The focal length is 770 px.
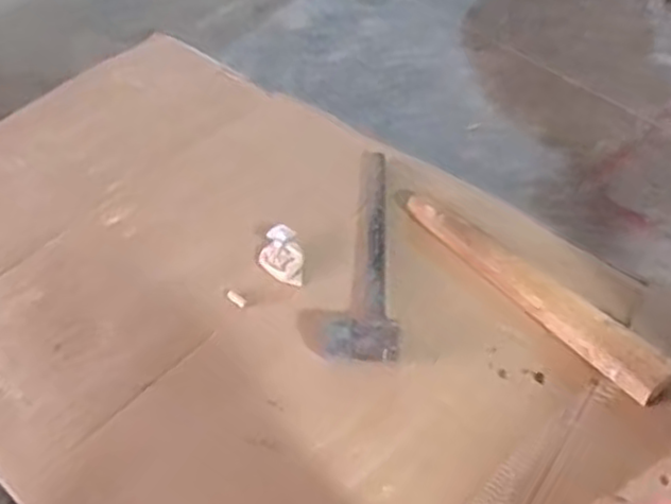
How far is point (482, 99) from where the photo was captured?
7.487 feet

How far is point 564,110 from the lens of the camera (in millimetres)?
2250

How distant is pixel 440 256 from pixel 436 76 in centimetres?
156.4

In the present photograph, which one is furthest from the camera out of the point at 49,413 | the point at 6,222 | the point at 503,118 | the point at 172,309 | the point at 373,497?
the point at 503,118

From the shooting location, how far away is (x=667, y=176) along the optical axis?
203.9cm

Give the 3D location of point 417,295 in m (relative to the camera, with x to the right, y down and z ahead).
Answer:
(0.092, 0.049, 0.861)

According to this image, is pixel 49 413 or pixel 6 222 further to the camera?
pixel 6 222

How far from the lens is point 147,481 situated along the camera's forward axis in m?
0.764

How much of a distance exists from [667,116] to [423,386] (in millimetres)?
1742

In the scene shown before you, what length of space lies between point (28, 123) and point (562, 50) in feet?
5.800

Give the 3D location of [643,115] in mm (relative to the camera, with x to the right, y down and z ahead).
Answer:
(897, -398, 2227)

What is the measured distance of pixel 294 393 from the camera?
81.0 cm

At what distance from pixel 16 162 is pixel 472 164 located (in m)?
1.318

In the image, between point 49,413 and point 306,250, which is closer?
point 49,413

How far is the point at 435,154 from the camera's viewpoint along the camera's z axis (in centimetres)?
217.3

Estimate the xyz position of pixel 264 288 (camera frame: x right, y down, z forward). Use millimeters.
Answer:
(-82, 42, 905)

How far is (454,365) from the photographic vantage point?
0.816m

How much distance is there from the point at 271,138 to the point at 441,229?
0.308 metres

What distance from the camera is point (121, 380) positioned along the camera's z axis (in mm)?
837

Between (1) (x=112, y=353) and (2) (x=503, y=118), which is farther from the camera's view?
(2) (x=503, y=118)

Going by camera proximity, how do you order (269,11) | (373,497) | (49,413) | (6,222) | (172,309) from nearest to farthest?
(373,497) → (49,413) → (172,309) → (6,222) → (269,11)

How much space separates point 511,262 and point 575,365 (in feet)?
0.460

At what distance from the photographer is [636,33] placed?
239.8 cm
